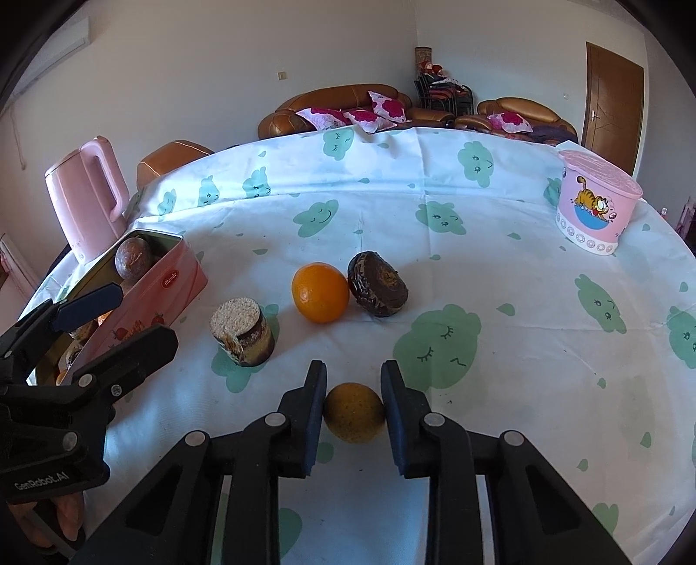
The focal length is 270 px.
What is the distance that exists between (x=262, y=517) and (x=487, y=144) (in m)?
0.380

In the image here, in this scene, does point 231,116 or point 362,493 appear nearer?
point 362,493

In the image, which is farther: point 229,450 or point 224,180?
point 224,180

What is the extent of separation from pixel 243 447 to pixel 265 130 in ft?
8.426

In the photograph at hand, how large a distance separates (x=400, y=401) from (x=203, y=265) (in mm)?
230

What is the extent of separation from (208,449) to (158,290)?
6.33 inches

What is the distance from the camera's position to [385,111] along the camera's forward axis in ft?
7.501

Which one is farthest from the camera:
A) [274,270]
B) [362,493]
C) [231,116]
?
[231,116]

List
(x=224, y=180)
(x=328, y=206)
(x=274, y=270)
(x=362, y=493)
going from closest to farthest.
1. (x=362, y=493)
2. (x=274, y=270)
3. (x=328, y=206)
4. (x=224, y=180)

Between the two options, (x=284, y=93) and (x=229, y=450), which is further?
(x=284, y=93)

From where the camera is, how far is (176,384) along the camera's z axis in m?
0.144

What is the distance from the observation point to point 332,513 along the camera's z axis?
9.1 centimetres

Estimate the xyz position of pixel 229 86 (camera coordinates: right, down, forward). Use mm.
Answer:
(-1072, -1883, 1605)

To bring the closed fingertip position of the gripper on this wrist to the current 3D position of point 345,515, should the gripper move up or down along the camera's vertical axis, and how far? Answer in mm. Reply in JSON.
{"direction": "down", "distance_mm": 60}

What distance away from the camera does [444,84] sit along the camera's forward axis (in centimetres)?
252.1

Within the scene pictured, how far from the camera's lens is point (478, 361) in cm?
13.6

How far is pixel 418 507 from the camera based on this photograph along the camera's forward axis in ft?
0.291

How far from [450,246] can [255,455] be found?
0.202m

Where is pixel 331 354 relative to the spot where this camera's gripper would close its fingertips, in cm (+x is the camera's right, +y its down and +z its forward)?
(-1.2, -0.5, 2.3)

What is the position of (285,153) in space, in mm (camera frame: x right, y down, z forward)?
(-90, -198, 316)

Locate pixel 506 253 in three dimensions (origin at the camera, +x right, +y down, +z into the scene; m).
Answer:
(0.131, -0.039, 0.196)

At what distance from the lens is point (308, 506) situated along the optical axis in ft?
0.309

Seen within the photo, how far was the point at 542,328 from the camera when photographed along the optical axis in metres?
0.143

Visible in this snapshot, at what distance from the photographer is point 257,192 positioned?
0.334 m

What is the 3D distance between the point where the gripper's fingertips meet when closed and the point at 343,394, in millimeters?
27

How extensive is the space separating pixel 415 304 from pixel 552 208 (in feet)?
0.810

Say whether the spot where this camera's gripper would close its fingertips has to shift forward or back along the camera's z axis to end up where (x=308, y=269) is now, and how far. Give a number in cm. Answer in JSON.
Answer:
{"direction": "forward", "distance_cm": 3.2}
